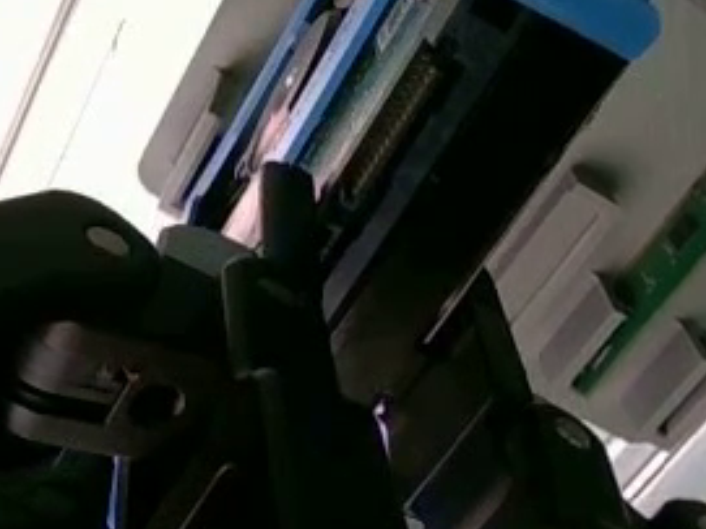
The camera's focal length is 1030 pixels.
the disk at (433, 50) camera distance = 5.4 in
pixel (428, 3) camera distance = 5.7 in
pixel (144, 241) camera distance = 4.5 in
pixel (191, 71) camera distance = 12.4 in
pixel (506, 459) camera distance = 4.7 in
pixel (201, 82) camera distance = 12.4 in
